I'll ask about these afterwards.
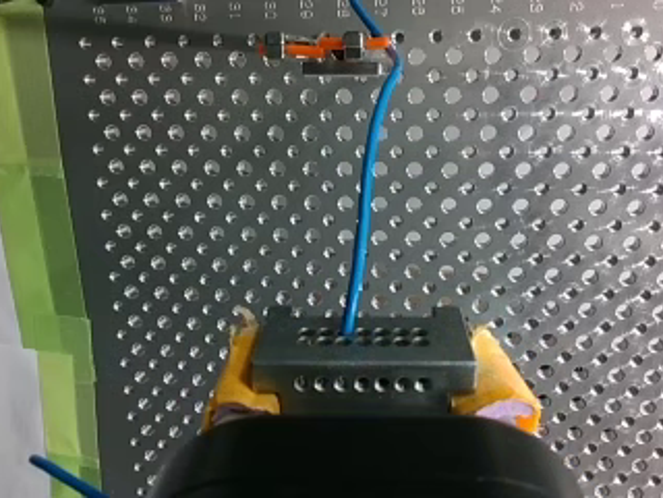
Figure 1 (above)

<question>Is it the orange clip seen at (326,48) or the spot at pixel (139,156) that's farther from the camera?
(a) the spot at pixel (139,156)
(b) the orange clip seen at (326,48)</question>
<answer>a</answer>
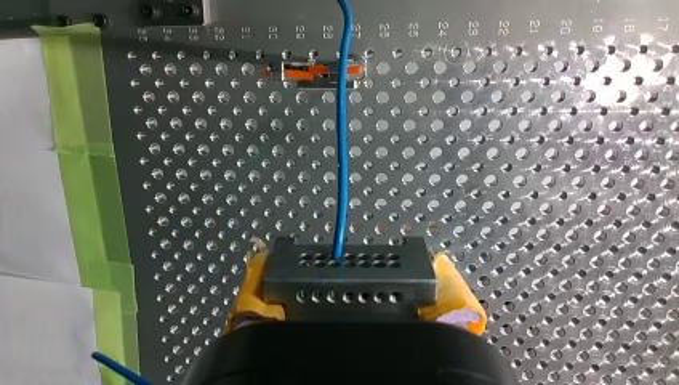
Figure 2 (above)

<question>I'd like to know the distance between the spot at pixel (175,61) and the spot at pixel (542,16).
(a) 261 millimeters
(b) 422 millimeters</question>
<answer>a</answer>
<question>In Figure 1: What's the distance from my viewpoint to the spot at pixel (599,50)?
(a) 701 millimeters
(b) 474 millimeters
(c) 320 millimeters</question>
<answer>c</answer>
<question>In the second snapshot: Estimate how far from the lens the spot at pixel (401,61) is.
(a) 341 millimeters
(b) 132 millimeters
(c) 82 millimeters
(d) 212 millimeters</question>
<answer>a</answer>
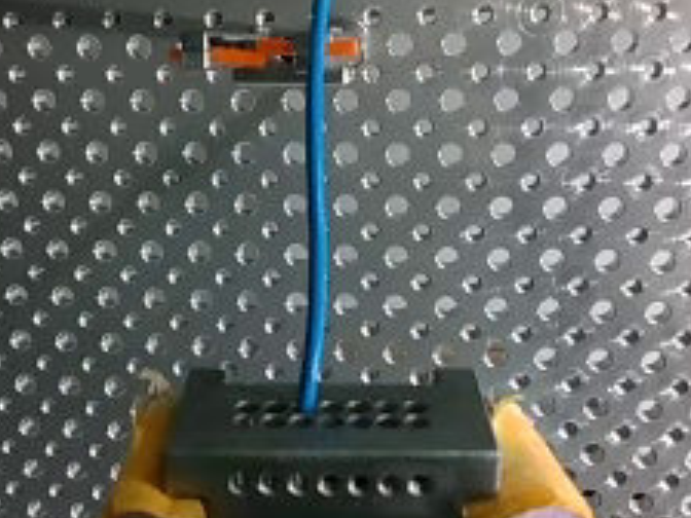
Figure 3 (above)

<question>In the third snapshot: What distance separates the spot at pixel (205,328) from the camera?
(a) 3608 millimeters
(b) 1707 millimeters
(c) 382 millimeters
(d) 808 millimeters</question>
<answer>c</answer>
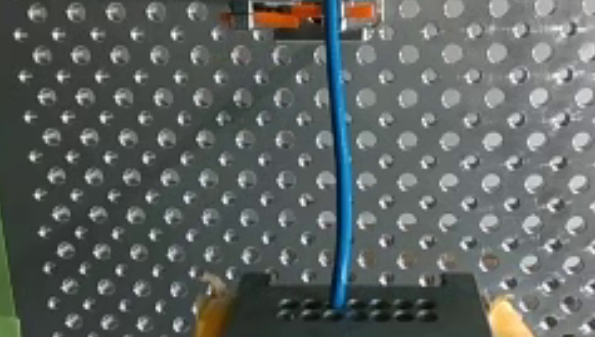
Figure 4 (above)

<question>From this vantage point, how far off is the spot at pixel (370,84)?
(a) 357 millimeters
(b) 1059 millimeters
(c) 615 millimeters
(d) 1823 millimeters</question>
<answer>a</answer>
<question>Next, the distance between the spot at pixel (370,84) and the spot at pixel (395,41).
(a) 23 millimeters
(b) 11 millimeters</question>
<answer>a</answer>
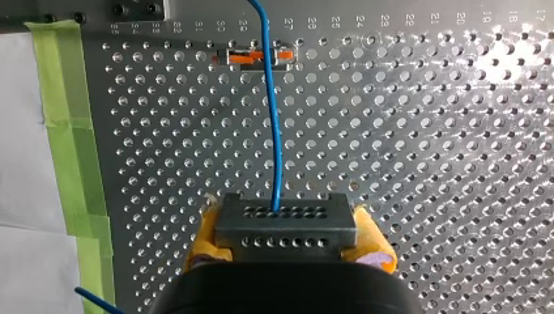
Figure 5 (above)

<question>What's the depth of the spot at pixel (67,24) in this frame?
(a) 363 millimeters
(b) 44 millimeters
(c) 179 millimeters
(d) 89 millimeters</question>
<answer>a</answer>
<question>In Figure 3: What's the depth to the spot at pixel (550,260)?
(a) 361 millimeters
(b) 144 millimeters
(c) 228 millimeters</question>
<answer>a</answer>
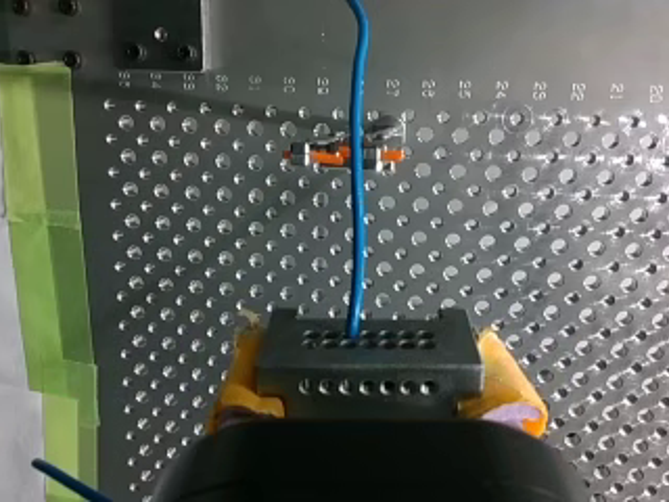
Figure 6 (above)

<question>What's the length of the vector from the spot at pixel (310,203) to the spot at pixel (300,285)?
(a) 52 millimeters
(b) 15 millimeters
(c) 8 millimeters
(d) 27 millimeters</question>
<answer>a</answer>
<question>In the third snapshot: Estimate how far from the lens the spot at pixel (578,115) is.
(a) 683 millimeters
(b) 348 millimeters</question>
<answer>b</answer>
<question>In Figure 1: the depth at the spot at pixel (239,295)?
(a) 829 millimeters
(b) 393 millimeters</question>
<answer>b</answer>
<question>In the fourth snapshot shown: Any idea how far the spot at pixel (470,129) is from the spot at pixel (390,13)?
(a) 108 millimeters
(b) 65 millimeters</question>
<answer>b</answer>
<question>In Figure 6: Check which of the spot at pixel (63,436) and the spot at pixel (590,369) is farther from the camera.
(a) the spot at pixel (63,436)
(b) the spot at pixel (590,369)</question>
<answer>a</answer>
